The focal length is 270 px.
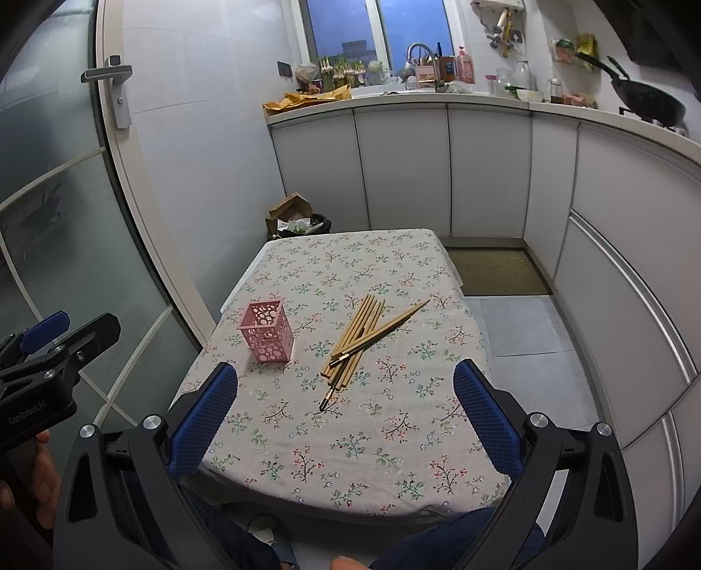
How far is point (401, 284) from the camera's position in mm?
651

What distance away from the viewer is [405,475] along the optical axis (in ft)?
0.987

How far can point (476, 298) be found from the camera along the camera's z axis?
39.72 inches

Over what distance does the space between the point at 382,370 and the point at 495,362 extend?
52.4cm

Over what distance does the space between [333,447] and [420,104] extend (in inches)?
47.07

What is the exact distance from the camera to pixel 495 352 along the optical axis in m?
0.790

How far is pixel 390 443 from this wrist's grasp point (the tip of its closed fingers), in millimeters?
294

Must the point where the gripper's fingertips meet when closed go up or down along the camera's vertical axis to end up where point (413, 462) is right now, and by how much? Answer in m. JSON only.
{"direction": "down", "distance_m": 0.204}

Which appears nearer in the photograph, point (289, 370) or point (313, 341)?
point (289, 370)

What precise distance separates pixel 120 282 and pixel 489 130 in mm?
1344

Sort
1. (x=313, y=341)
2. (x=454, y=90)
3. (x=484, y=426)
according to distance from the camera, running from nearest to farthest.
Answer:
(x=484, y=426)
(x=313, y=341)
(x=454, y=90)

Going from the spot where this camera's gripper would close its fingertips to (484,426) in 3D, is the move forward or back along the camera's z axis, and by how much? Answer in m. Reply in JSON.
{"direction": "back", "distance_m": 0.047}

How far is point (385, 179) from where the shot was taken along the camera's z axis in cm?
114.8

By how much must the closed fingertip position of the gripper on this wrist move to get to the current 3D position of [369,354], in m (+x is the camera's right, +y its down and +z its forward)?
(0.044, 0.084, 0.367)

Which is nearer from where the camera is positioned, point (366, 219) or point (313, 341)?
point (313, 341)

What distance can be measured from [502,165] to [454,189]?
267 mm

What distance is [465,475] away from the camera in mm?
278

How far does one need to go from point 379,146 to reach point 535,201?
0.758 m

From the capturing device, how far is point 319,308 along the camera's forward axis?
24.75 inches

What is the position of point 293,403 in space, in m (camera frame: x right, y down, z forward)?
(-0.089, 0.193, 0.430)

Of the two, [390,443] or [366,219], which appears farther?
[366,219]

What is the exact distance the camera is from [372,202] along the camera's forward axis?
1.228 m

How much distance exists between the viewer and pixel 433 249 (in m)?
0.745

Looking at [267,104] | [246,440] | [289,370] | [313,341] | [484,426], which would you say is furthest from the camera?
[267,104]

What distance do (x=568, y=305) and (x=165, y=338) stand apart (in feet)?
4.068

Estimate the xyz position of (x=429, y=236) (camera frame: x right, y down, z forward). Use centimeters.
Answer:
(25.9, -16.7, 80.1)

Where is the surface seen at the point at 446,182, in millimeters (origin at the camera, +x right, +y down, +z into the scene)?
(456, -488, 1093)
